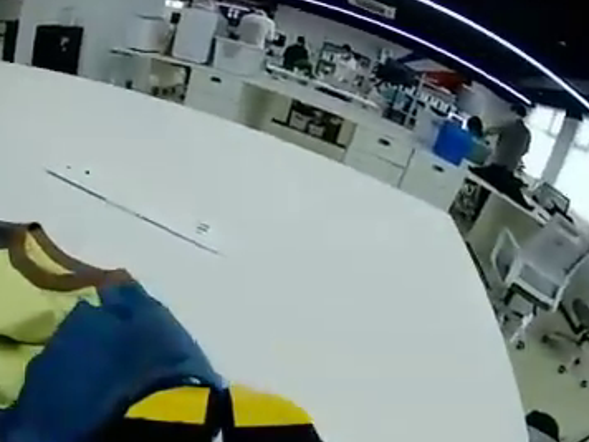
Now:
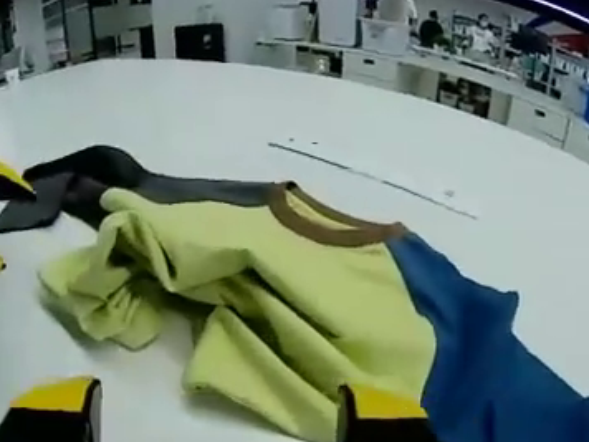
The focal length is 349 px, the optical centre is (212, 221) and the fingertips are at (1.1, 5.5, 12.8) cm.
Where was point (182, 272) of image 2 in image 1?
out of view
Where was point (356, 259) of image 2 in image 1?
[65, 302]
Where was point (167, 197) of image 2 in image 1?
out of view
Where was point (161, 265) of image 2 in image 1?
out of view
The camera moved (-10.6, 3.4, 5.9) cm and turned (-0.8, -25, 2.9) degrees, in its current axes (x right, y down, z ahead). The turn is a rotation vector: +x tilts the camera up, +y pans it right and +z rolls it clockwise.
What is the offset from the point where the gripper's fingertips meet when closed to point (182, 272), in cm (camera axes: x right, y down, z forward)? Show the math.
Match in image 1: out of view, so can't triangulate
Estimated depth ≈ 19.5 cm
Right of the camera = (x − centre x) × depth / focal length = (182 − 212) × 19.5 / 349 = -1.7 cm
Down from the camera = (y − centre y) × depth / focal length = (272 − 221) × 19.5 / 349 = 2.8 cm
From the fingertips = (right, down, depth) − fingertips = (-1.7, 2.8, 19.5) − (1.1, 5.5, 12.8) = (-2.8, -2.7, 6.7) cm
Between the fingers? no
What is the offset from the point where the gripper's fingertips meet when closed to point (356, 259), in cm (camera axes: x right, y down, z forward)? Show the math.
Match in image 1: (65, 302)
Lens distortion: too large to triangulate
Estimated depth ≈ 25.5 cm
Right of the camera ≈ 11.3 cm
Down from the camera ≈ 2.9 cm
From the fingertips = (right, down, depth) − fingertips = (11.3, 2.9, 25.5) − (1.1, 5.5, 12.8) = (10.2, -2.6, 12.7) cm
Between the fingers? no
